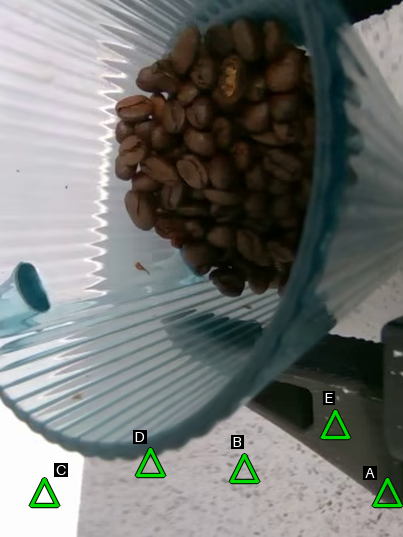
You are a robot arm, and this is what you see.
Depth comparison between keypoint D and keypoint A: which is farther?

keypoint D

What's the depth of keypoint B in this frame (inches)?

10.8

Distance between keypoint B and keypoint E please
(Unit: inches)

8.8

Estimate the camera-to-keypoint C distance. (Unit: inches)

13.3

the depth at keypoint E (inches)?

3.0

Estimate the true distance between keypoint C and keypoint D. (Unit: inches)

3.6

